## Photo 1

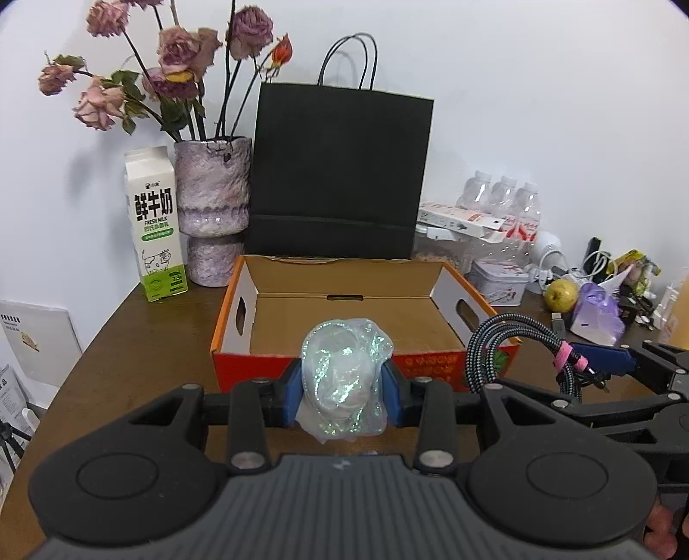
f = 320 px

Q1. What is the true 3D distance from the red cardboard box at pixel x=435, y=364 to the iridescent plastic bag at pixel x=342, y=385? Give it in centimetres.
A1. 19.8

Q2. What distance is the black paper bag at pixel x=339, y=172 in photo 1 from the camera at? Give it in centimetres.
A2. 43.7

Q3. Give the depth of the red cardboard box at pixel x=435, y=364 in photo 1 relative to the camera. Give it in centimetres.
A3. 30.5

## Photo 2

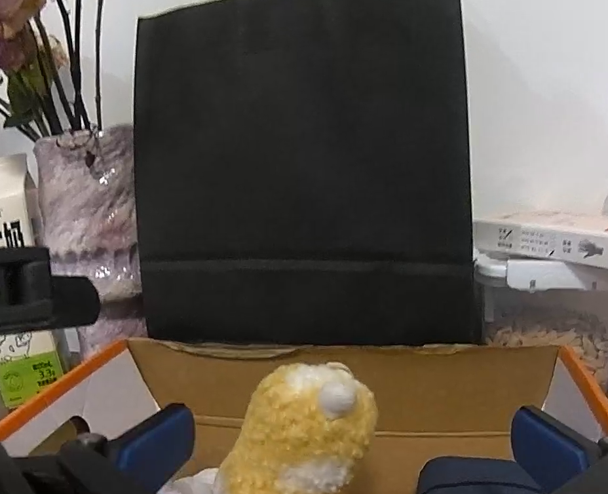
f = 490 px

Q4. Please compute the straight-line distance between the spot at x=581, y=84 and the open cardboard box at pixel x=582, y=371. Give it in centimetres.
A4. 24.7

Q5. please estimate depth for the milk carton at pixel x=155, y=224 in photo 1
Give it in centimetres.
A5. 40.1

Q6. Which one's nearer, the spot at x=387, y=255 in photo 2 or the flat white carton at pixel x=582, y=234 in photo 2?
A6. flat white carton at pixel x=582, y=234 in photo 2

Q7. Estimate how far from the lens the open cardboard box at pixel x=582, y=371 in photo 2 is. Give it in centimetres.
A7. 23.8

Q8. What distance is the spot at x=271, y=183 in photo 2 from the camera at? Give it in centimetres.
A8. 32.8

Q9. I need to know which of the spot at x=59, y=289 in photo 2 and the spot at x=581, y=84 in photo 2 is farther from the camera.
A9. spot at x=581, y=84 in photo 2

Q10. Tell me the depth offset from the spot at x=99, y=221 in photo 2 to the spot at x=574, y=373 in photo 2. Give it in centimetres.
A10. -12.7

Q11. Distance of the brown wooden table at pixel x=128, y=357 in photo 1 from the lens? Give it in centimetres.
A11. 32.9

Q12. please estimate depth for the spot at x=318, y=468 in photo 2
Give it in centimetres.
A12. 16.8

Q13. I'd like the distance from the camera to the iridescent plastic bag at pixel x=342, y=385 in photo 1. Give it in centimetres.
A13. 13.3

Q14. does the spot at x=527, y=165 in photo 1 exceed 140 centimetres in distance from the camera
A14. No

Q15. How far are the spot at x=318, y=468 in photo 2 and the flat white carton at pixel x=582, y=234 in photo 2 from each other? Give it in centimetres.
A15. 20.8

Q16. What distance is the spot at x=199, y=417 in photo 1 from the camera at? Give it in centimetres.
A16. 8.3

